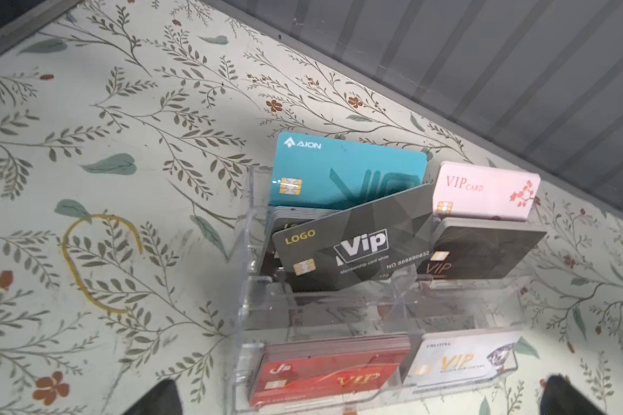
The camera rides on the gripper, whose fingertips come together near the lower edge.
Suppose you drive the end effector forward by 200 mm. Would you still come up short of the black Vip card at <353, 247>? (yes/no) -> No.
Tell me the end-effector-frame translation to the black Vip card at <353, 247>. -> Left 1 mm; down 27 mm; forward 103 mm.
